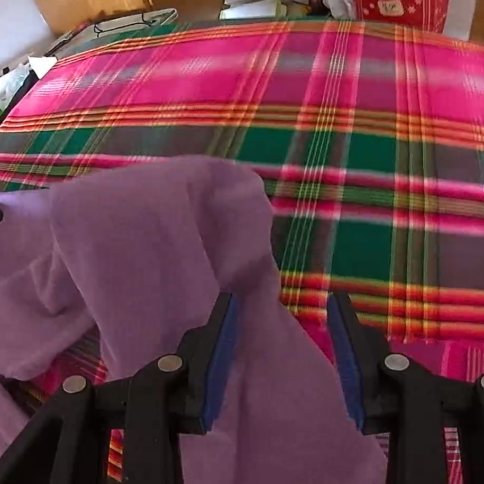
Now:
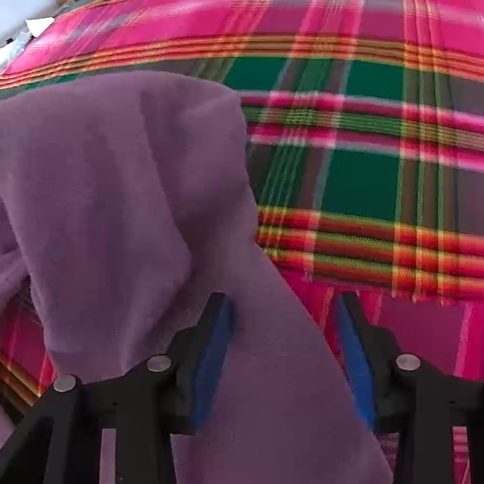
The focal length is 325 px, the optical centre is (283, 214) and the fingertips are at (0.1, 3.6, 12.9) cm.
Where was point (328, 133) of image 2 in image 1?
[333, 205]
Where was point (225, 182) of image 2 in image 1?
[255, 256]
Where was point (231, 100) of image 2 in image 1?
[259, 186]
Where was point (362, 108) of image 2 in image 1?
[361, 181]
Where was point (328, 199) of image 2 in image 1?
[336, 264]
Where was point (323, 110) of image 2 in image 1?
[328, 184]
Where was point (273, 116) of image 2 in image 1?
[286, 190]
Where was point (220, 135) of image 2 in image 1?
[252, 218]
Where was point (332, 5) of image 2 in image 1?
[332, 72]
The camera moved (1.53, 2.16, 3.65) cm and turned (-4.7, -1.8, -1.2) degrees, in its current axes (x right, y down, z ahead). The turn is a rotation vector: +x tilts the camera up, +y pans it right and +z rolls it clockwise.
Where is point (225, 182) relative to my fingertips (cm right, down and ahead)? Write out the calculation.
In image 1: (255, 256)
Lens distortion: small
Corrected for the turn = (255, 256) rotated by (4.7, 1.8, 1.2) degrees = (265, 229)
Disparity in y = 229 - 182 = 47 px
Pixels from centre = 229 - 214 = 15 px
Depth = (focal length * move down - pixels from centre * move ahead) / disparity = (325 * 2.16 - 15 * 3.65) / 47 = (702 - 54.75) / 47 = 647.25 / 47 = 13.8 cm
Right of the camera = (x - centre x) * depth / focal length = (225 - 283) * 13.8 / 325 = -2.5 cm
Down from the camera = (y - centre y) * depth / focal length = (182 - 214) * 13.8 / 325 = -1.4 cm
Offset = (right, down, depth) - fingertips = (-2.5, -1.4, 13.8) - (0.1, 3.6, 12.9) = (-2.6, -5.0, 0.9) cm
Between the fingers? no
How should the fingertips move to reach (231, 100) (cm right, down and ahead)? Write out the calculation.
In image 1: (259, 186)
Lens distortion: too large to triangulate
Estimated depth ~ 14.1 cm
Right of the camera ~ -2.4 cm
Down from the camera ~ -5.3 cm
Offset = (right, down, depth) - fingertips = (-2.4, -5.3, 14.1) - (0.1, 3.6, 12.9) = (-2.5, -8.9, 1.2) cm
Between the fingers? no
